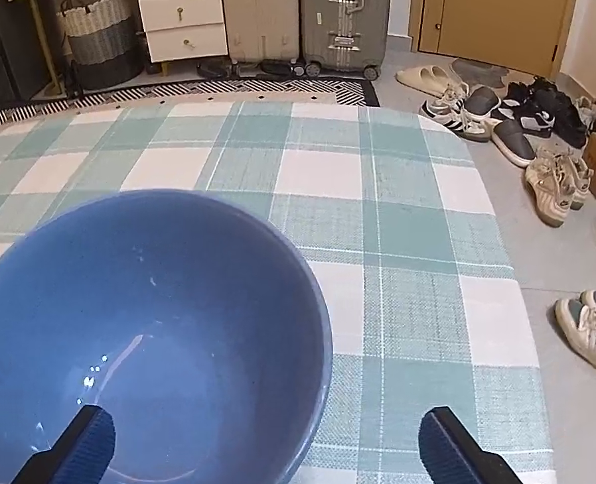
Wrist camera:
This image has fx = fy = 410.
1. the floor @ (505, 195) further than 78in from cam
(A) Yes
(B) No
(B)
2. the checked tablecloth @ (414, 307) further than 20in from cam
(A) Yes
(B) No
(B)
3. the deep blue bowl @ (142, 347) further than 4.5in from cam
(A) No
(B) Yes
(B)
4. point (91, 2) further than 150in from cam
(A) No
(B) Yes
(A)
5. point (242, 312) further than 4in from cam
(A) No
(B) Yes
(B)
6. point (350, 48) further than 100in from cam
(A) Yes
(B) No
(B)
